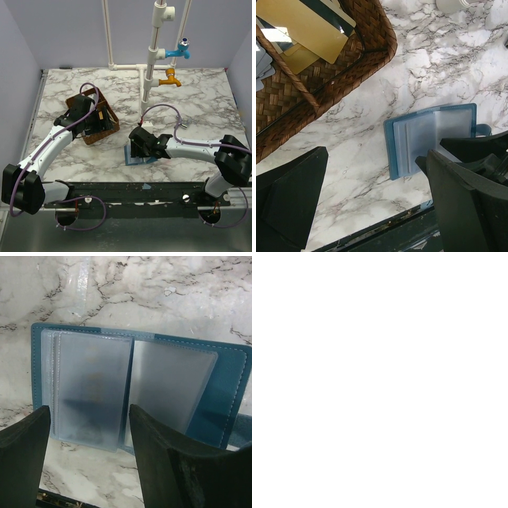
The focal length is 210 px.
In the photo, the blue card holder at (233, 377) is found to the right of the gripper.
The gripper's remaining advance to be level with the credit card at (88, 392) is 1.6 centimeters.
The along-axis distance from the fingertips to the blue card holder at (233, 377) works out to 1.5 centimeters.
